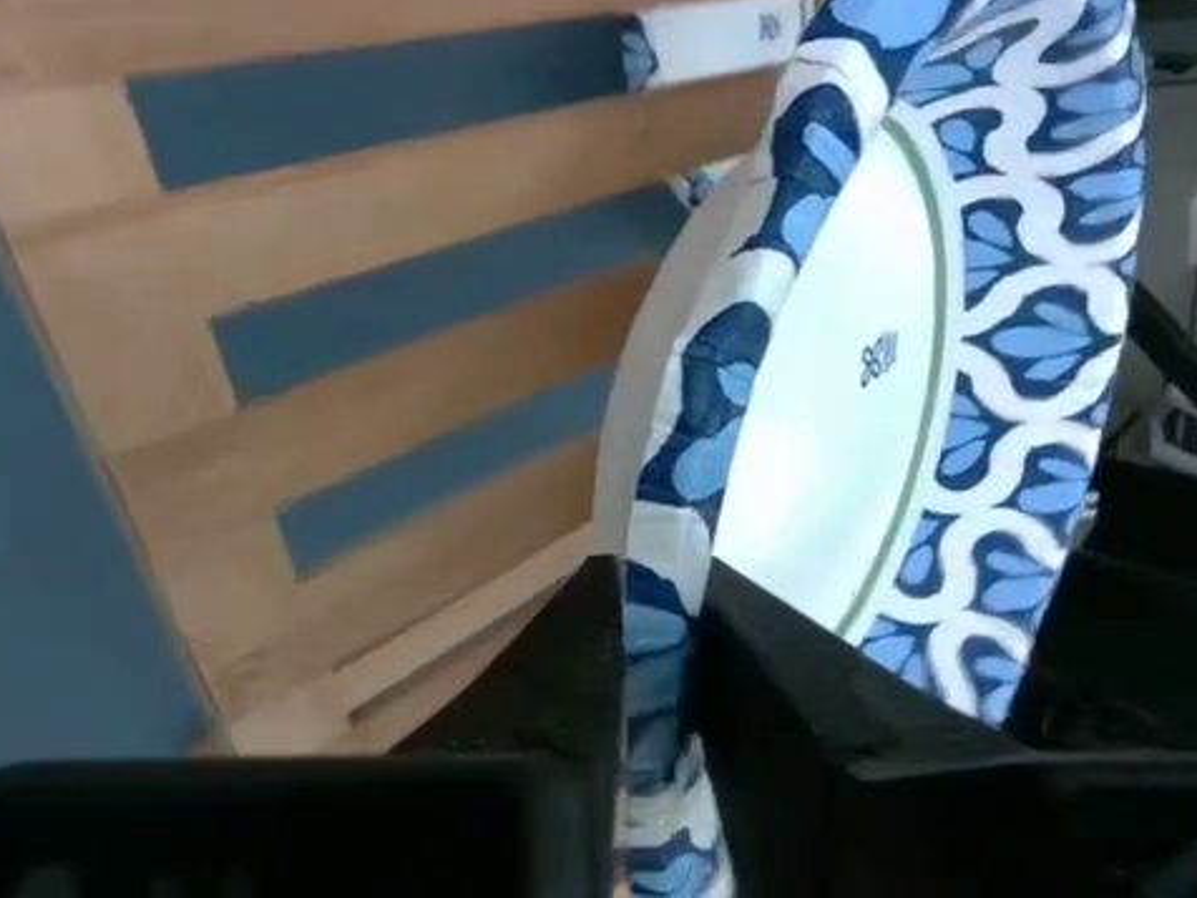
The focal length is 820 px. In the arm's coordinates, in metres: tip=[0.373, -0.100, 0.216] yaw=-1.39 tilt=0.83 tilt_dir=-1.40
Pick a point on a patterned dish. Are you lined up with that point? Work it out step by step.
Patterned dish: pixel (861, 403)
Going straight down, the gripper lands at: (464, 515)
Gap right in the image ≈ 0.095 m
Gap up in the image ≈ 0.003 m
Image right, in the arm's axes = (cos(yaw), sin(yaw)) = (cos(-1.39), sin(-1.39)) = (0.180, -0.984)
Image up, in the arm's axes = (-sin(yaw), cos(yaw)) = (0.984, 0.180)
Move = gap right × image right + gap up × image up = 0.095 × (0.180, -0.984) + 0.003 × (0.984, 0.180) = (0.020, -0.093) m
Goal = tip + move = (0.373, -0.100) + (0.020, -0.093) = (0.393, -0.193) m
Distance to move = √(0.020² + (-0.093)²) = 0.095 m
Lined up (within 0.02 m)? 0.095 ≥ 0.02, so no
